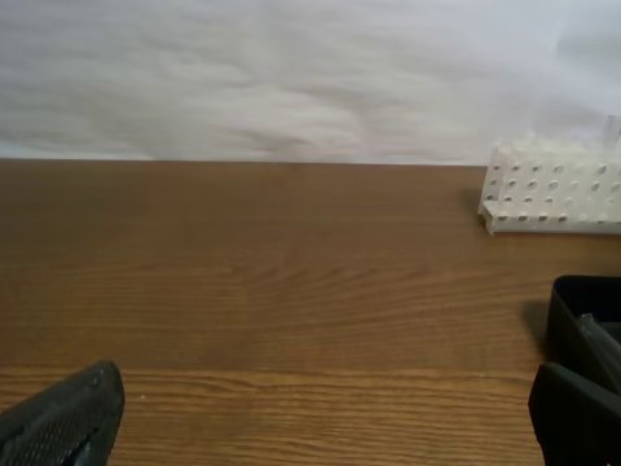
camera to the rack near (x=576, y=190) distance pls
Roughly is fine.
44 cm.

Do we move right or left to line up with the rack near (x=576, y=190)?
Right, no doubt.

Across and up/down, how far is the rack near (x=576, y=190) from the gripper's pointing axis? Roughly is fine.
Shift 25 cm right and 8 cm down.

